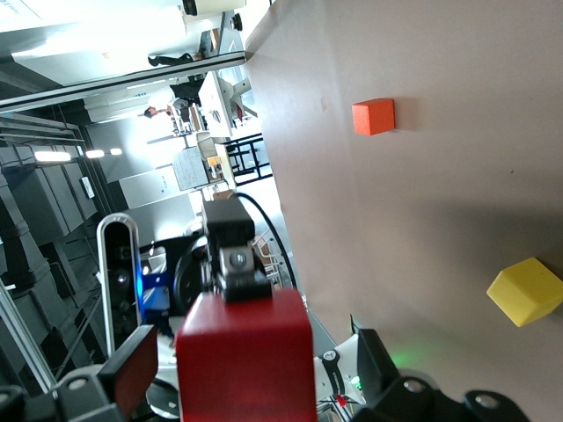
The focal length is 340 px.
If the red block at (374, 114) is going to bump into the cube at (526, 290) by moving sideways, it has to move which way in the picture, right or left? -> right
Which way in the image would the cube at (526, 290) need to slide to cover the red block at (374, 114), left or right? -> left
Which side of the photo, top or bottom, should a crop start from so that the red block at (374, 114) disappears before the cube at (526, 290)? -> top
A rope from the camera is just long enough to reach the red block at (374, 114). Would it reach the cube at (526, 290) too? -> yes
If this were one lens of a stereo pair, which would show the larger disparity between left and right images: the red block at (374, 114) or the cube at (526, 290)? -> the cube
